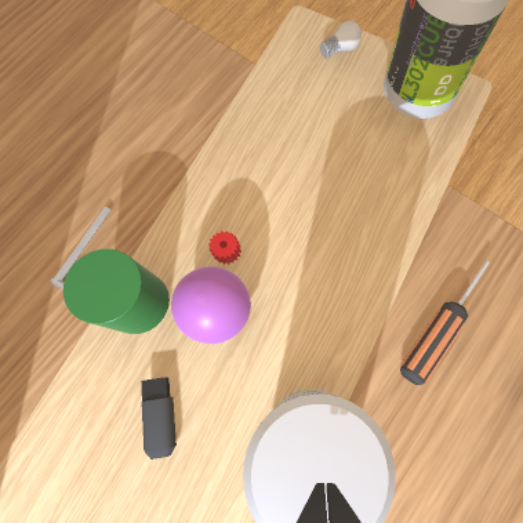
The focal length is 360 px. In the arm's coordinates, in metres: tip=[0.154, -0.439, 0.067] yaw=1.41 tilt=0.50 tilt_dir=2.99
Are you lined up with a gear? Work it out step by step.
Gear: at (222, 243)
Going straight down, the gripper lands at: (323, 477)
Error right in the image: about -0.075 m
Error up in the image: about 0.149 m
Image right, in the arm's axes = (cos(yaw), sin(yaw)) = (cos(1.41), sin(1.41)) = (0.160, 0.987)
Image up, in the arm's axes = (-sin(yaw), cos(yaw)) = (-0.987, 0.160)
Move = error right * image right + error up * image up = -0.075 * (0.160, 0.987) + 0.149 * (-0.987, 0.160) = (-0.159, -0.050) m
New position = tip + move = (0.154, -0.439) + (-0.159, -0.050) = (-0.005, -0.489) m
Length of the move = sqrt((-0.159)^2 + (-0.050)^2) = 0.167 m
Lined up (within 0.02 m)? 0.167 >= 0.02, so no
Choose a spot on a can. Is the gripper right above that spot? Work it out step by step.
Can: at (312, 456)
Going straight down, the gripper lands at: (323, 477)
Error right in the image: about -0.004 m
Error up in the image: about 0.008 m
Image right, in the arm's axes = (cos(yaw), sin(yaw)) = (cos(1.41), sin(1.41)) = (0.160, 0.987)
Image up, in the arm's axes = (-sin(yaw), cos(yaw)) = (-0.987, 0.160)
Move = error right * image right + error up * image up = -0.004 * (0.160, 0.987) + 0.008 * (-0.987, 0.160) = (-0.009, -0.003) m
New position = tip + move = (0.154, -0.439) + (-0.009, -0.003) = (0.145, -0.442) m
Length of the move = sqrt((-0.009)^2 + (-0.003)^2) = 0.009 m
Lined up (within 0.02 m)? 0.009 < 0.02, so yes
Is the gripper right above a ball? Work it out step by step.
Ball: at (210, 305)
Going straight down, the gripper lands at: (323, 477)
Error right in the image: about -0.070 m
Error up in the image: about 0.088 m
Image right, in the arm's axes = (cos(yaw), sin(yaw)) = (cos(1.41), sin(1.41)) = (0.160, 0.987)
Image up, in the arm's axes = (-sin(yaw), cos(yaw)) = (-0.987, 0.160)
Move = error right * image right + error up * image up = -0.070 * (0.160, 0.987) + 0.088 * (-0.987, 0.160) = (-0.098, -0.055) m
New position = tip + move = (0.154, -0.439) + (-0.098, -0.055) = (0.056, -0.494) m
Length of the move = sqrt((-0.098)^2 + (-0.055)^2) = 0.112 m
Lined up (within 0.02 m)? 0.112 >= 0.02, so no
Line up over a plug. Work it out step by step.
Plug: at (158, 418)
Going straight down, the gripper lands at: (323, 477)
Error right in the image: about -0.112 m
Error up in the image: about 0.012 m
Image right, in the arm's axes = (cos(yaw), sin(yaw)) = (cos(1.41), sin(1.41)) = (0.160, 0.987)
Image up, in the arm's axes = (-sin(yaw), cos(yaw)) = (-0.987, 0.160)
Move = error right * image right + error up * image up = -0.112 * (0.160, 0.987) + 0.012 * (-0.987, 0.160) = (-0.030, -0.109) m
New position = tip + move = (0.154, -0.439) + (-0.030, -0.109) = (0.124, -0.548) m
Length of the move = sqrt((-0.030)^2 + (-0.109)^2) = 0.113 m
Lined up already (within 0.02 m)? 0.113 >= 0.02, so no
